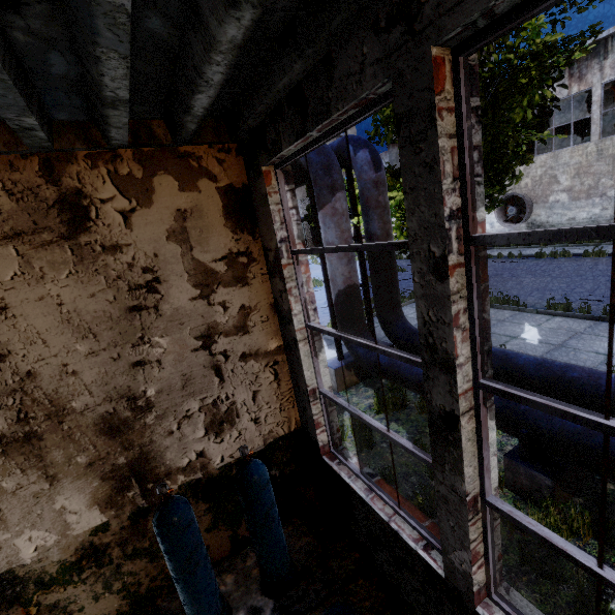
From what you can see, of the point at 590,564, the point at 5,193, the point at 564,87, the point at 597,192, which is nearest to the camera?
the point at 590,564

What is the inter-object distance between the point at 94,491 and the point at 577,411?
3.84m

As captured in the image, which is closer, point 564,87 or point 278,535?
point 278,535

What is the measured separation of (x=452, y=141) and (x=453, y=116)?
103 mm

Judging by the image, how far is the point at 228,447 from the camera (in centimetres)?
372

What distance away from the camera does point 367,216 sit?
21.9 ft

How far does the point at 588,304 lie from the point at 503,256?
1040 centimetres

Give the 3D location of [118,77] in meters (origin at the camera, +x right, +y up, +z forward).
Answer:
(-1.00, 1.22, 1.81)

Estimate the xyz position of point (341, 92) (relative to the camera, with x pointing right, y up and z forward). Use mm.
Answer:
(197, 1219, 1906)

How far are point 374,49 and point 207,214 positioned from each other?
2185 millimetres

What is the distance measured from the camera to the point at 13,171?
104 inches

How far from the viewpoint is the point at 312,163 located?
6.07 metres

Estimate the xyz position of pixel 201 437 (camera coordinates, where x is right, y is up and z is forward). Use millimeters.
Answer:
(-1140, -1405, 3556)

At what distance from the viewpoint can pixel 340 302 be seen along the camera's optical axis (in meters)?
6.53

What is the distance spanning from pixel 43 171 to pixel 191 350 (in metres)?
1.91

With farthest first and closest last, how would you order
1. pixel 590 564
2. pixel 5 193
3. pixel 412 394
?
pixel 412 394
pixel 5 193
pixel 590 564

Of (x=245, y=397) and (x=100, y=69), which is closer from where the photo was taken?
(x=100, y=69)

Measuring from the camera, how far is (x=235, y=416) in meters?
3.71

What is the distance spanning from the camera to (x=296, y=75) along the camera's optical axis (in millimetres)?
2157

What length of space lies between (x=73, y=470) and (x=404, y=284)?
16083mm

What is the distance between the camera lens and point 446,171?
4.89ft

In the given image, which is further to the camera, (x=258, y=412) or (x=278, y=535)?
(x=258, y=412)

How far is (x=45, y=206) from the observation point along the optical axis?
9.03ft
